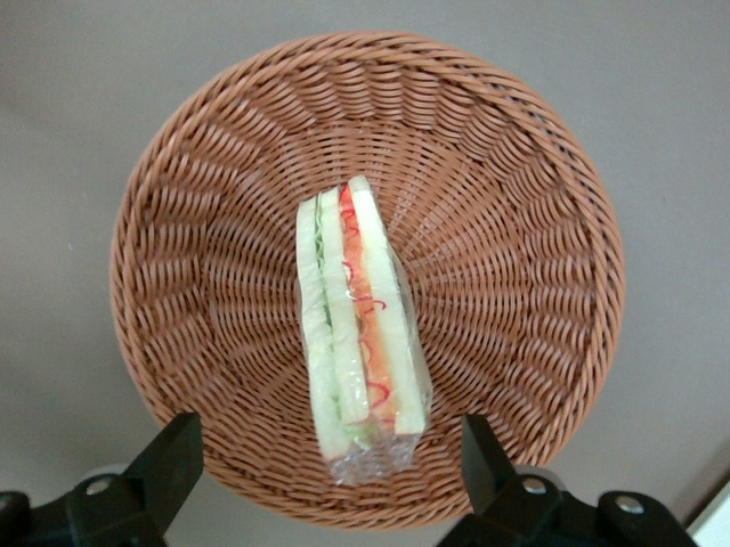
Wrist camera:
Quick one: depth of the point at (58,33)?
11.1 in.

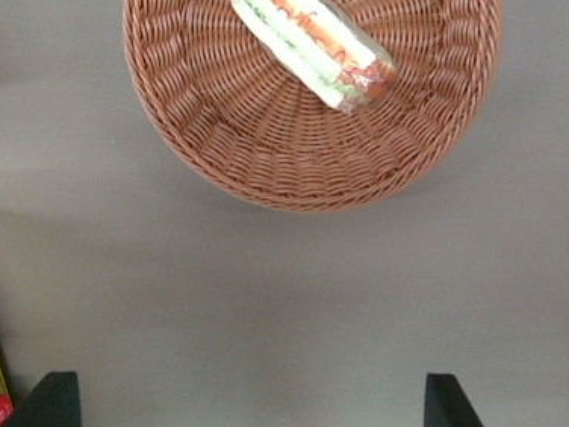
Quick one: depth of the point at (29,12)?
20.1 in.

